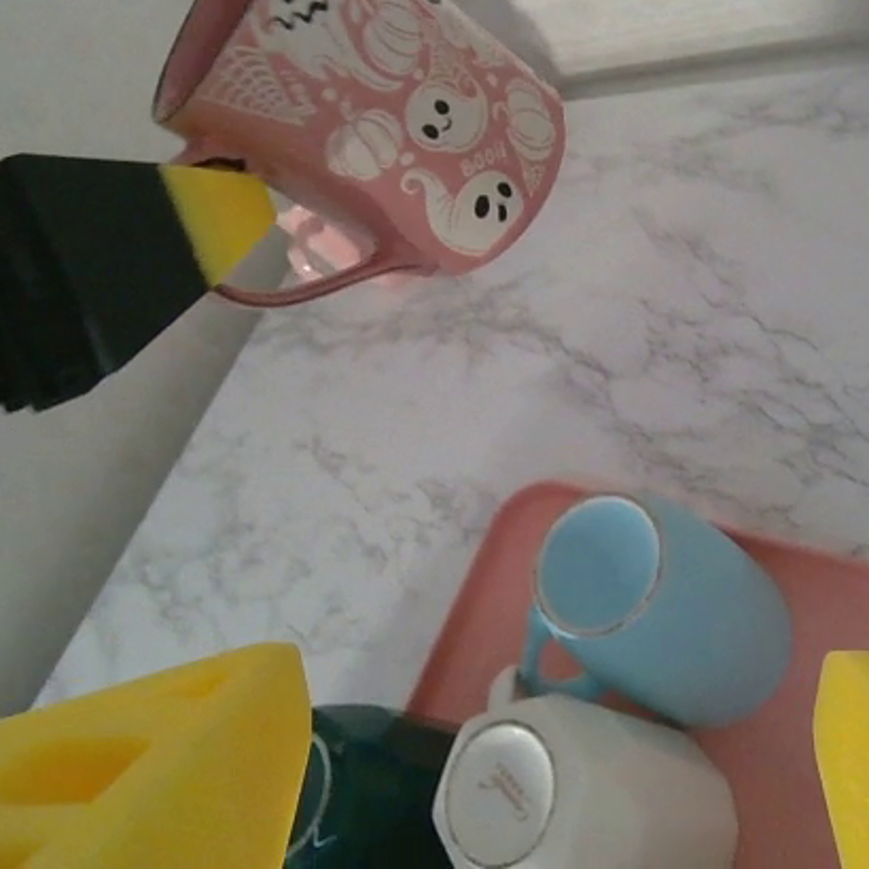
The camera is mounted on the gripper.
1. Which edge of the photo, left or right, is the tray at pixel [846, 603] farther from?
left
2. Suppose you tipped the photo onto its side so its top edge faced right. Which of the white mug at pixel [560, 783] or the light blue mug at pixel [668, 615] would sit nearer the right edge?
the light blue mug
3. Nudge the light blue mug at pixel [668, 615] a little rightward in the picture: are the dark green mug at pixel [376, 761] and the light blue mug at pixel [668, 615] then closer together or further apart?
further apart
